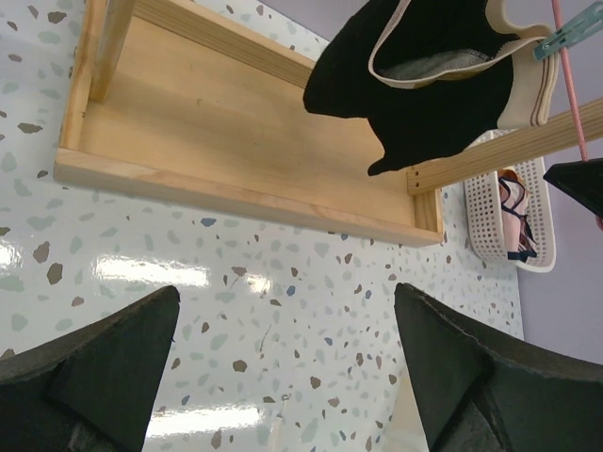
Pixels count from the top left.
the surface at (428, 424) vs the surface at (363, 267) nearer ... The surface at (428, 424).
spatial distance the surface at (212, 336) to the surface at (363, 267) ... 26.5 cm.
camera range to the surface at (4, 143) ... 34.8 cm.
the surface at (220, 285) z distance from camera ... 44.6 cm.
